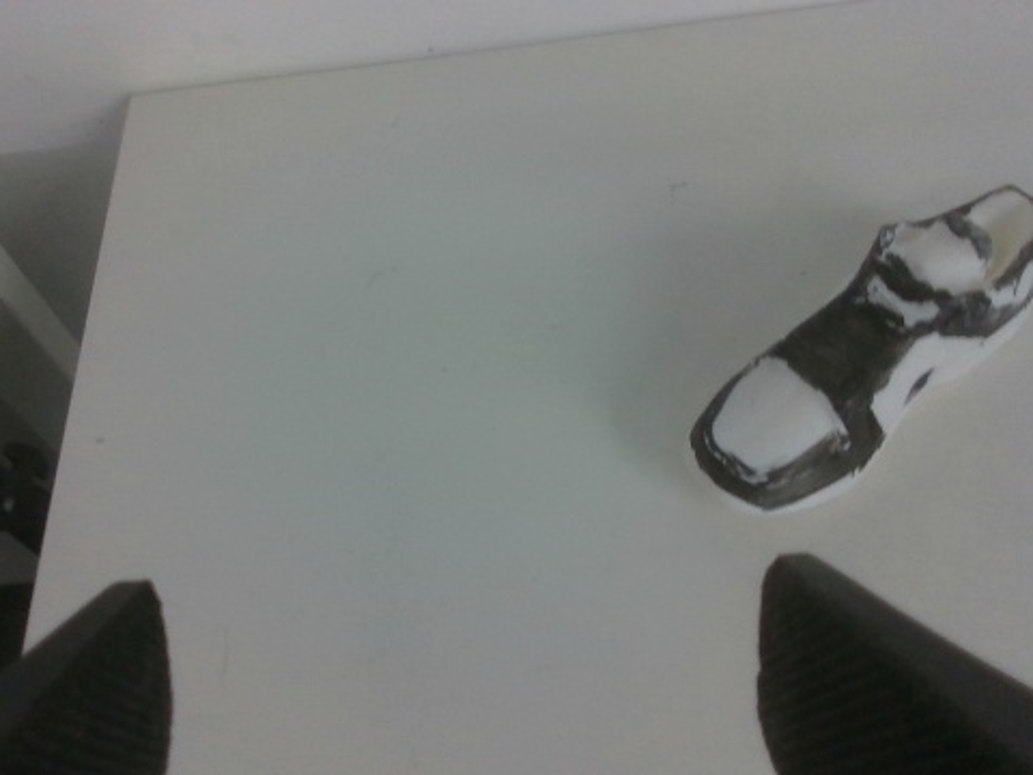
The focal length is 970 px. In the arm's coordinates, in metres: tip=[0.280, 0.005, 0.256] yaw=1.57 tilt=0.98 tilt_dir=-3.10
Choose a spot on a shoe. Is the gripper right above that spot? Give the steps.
Shoe: pixel (872, 343)
Where the gripper would land: below the image
Error right in the image ≈ 0.137 m
Error up in the image ≈ 0.167 m
Image right, in the arm's axes = (cos(yaw), sin(yaw)) = (cos(1.57), sin(1.57)) = (0.001, 1.000)
Image up, in the arm's axes = (-sin(yaw), cos(yaw)) = (-1.000, 0.001)
Move = error right × image right + error up × image up = 0.137 × (0.001, 1.000) + 0.167 × (-1.000, 0.001) = (-0.167, 0.137) m
Goal = tip + move = (0.280, 0.005) + (-0.167, 0.137) = (0.113, 0.142) m
Distance to move = √((-0.167)² + 0.137²) = 0.216 m
Lined up (within 0.02 m)? 0.216 ≥ 0.02, so no
